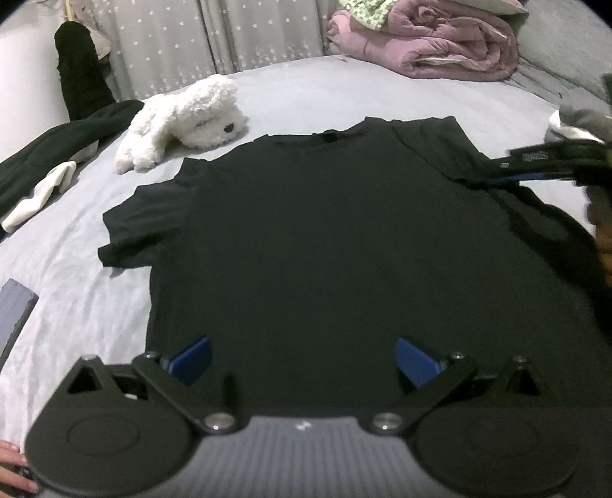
9 inches: is the surface at 267,346 farther than that from the camera? -> No.
What's the z-distance of the surface at 448,112 from the camera? (Unit: inches) -> 17.1
Measure how much further back the surface at 101,66 is relative to the black T-shirt at pixel 325,230. (Unit: inches) -> 46.2
What's the camera's distance to the white plush toy at pixel 187,119? (Unit: inches) -> 15.1
Quick check: how far is the white plush toy at pixel 187,119 from the black T-shirt at pixel 325,230? (Unit: inches) -> 12.7
Depth to the surface at 225,45, please. (Unit: inches) -> 63.1
